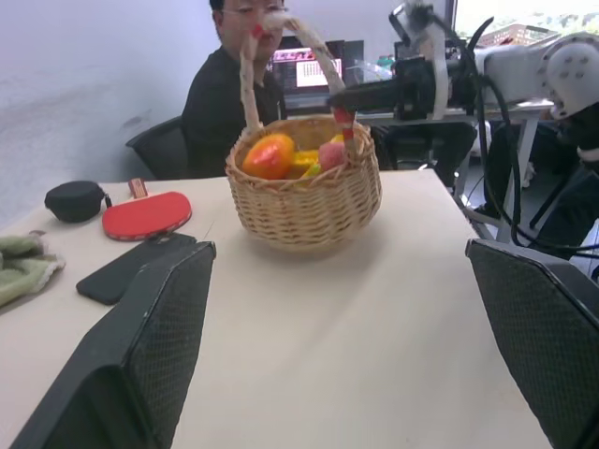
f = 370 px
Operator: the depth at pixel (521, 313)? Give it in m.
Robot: 0.079 m
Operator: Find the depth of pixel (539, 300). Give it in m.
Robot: 0.074 m
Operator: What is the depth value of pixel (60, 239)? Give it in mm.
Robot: 642 mm
